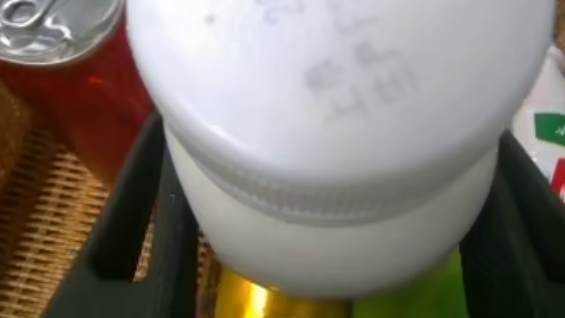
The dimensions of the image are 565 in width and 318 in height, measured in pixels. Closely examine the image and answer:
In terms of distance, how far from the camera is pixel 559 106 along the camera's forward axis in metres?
0.252

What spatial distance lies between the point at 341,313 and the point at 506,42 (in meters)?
0.166

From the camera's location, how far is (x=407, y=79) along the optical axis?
63 millimetres

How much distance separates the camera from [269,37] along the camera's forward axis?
0.213 feet

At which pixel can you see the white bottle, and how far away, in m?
(336, 50), 0.064 m

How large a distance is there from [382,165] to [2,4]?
0.146 m

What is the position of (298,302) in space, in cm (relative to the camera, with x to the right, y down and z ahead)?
(0.6, 5.3, 20.2)

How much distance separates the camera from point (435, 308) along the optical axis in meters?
0.187

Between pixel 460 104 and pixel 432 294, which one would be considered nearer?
pixel 460 104

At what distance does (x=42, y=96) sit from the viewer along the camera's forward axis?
168mm

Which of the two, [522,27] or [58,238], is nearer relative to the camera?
[522,27]

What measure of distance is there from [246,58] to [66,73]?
0.370 feet

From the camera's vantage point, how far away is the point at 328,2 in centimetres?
6.5

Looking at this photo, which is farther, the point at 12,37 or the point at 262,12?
the point at 12,37

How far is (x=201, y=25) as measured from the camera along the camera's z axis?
0.220 ft

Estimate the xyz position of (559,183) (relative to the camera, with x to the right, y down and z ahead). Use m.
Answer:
(0.121, 0.011, 0.232)

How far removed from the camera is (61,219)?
289 millimetres
